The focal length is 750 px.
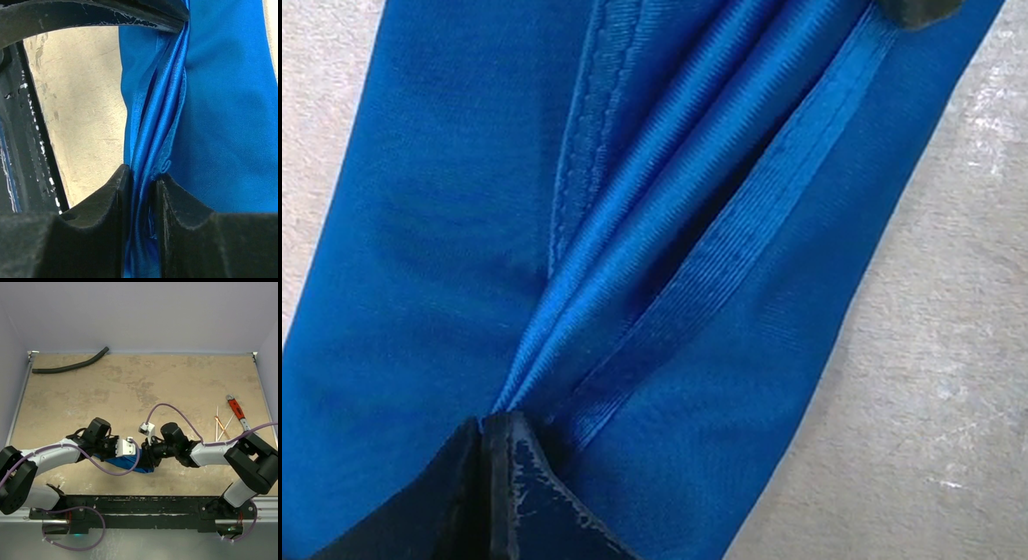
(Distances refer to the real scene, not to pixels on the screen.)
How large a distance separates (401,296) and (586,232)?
0.128ft

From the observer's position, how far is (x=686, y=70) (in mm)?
130

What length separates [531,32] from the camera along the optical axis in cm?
13.5

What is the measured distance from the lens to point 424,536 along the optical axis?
0.084 m

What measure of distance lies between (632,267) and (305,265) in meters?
0.072

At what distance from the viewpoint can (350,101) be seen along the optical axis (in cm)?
14.5

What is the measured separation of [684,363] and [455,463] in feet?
0.148

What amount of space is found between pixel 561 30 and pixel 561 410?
69 millimetres

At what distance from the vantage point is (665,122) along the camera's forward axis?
0.425 feet

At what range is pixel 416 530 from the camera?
0.086 meters

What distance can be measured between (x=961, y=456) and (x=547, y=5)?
11.4cm

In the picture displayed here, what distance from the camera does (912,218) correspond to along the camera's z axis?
0.475 ft

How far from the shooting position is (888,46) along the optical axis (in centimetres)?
13.0

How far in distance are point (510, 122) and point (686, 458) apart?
0.070 meters

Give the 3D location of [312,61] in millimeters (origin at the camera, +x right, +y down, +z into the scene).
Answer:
(-70, -45, 144)

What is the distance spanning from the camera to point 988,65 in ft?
0.463

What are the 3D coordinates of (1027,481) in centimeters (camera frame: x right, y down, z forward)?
(6.8, 3.8, 15.0)

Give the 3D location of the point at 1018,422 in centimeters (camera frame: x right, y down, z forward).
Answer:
(6.6, 2.6, 14.9)
